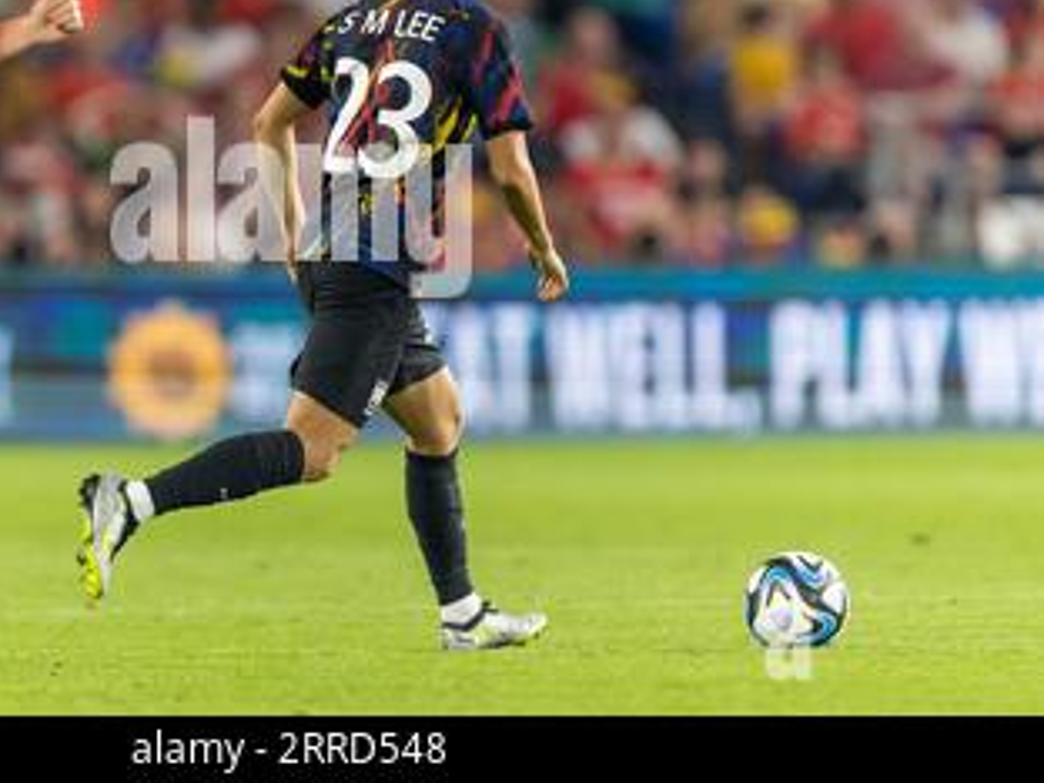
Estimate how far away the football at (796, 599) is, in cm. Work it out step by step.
Endpoints: (744, 599), (849, 599)
True size ≈ 30.2 cm
Size in pixels = 849 − 744 = 105 px
Focal length ≈ 3660 px
Depth = focal length × true size / size in pixels = 3660 × 30.2 / 105 = 1052.7 cm
